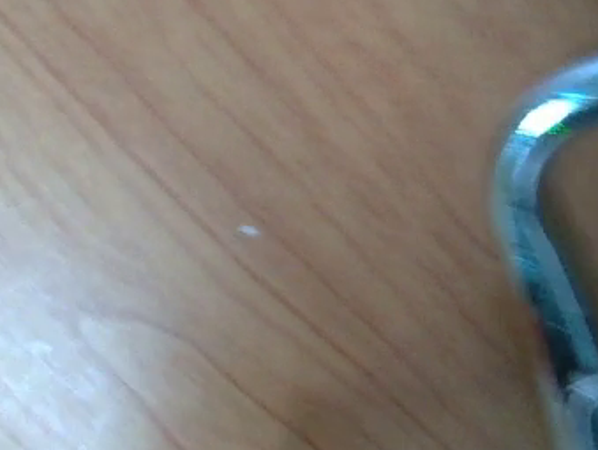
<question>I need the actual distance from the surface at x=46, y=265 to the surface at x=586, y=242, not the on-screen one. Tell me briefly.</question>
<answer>They're about 8.4 centimeters apart.</answer>
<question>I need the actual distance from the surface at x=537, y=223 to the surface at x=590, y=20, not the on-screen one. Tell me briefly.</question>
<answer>They're about 3.1 centimeters apart.</answer>
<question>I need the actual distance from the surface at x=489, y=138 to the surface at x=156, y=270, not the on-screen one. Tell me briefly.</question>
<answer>They're about 5.5 centimeters apart.</answer>
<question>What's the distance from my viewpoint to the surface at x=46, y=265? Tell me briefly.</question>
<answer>10.7 centimeters or so.</answer>
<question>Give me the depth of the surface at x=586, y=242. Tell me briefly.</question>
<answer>It's roughly 10.6 centimeters from the lens.</answer>
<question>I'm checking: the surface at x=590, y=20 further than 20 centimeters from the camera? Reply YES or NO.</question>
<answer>NO</answer>
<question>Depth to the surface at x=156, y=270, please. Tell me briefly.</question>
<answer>The surface at x=156, y=270 sits about 10.7 centimeters away.</answer>
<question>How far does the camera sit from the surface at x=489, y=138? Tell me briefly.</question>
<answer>Maybe 10.5 centimeters.</answer>
